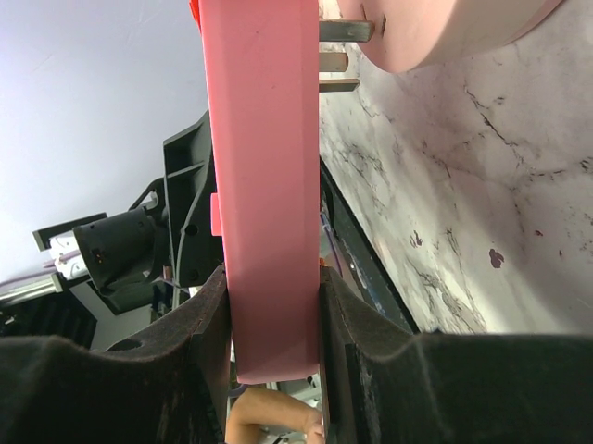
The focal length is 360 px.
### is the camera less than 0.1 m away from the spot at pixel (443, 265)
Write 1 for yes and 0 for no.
0

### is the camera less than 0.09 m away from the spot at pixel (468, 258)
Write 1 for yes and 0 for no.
0

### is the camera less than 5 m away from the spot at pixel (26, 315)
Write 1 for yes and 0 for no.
1

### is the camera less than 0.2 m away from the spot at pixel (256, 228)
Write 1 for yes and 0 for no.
1

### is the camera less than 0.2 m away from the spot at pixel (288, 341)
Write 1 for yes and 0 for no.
1

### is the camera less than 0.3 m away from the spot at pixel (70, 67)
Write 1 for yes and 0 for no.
0

